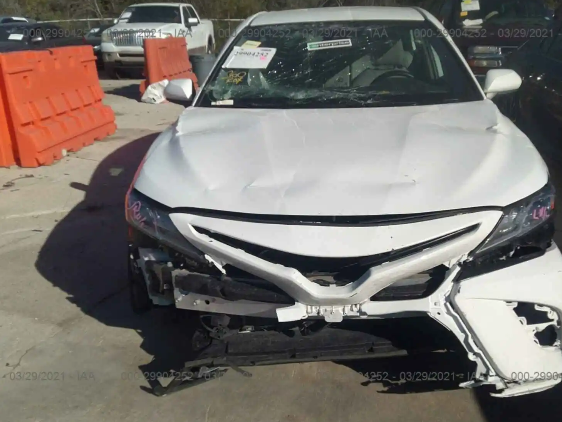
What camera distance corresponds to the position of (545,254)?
8.84 ft

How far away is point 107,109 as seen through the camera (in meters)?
9.52

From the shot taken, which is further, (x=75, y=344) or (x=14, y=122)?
(x=14, y=122)

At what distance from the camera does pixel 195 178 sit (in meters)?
2.91

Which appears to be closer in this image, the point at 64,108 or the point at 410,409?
the point at 410,409

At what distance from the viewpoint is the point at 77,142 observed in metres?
8.39

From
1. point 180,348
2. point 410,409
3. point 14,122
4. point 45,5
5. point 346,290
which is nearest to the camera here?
point 346,290

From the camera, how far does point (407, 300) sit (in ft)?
8.33

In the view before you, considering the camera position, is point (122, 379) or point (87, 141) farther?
point (87, 141)

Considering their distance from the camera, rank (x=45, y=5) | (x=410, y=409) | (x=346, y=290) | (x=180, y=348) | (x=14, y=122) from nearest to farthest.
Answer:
(x=346, y=290), (x=410, y=409), (x=180, y=348), (x=14, y=122), (x=45, y=5)

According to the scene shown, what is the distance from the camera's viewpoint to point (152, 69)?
12873 millimetres

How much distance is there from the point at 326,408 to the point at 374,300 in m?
0.80

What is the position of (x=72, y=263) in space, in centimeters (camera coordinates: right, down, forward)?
(-156, 39, 491)

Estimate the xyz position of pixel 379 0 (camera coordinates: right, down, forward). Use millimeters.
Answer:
(4339, -9207, 28523)

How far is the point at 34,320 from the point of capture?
4.07 m

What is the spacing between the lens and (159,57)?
13.0 m

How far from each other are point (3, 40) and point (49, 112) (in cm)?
778

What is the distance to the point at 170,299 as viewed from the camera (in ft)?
9.34

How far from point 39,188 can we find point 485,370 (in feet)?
17.9

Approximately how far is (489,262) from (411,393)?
87cm

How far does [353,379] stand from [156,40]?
11005 millimetres

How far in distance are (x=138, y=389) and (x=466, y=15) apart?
9.22 meters

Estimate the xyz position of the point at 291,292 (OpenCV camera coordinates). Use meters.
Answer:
(0.04, 0.33, 2.58)
